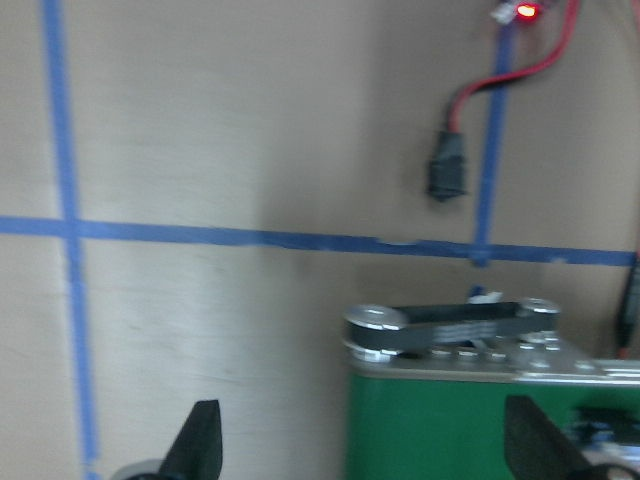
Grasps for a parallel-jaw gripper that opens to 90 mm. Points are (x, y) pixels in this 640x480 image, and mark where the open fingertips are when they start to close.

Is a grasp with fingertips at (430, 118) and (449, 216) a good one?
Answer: Yes

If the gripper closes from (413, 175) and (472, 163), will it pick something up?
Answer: Yes

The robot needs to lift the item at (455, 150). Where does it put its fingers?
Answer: [[406, 170], [478, 163]]

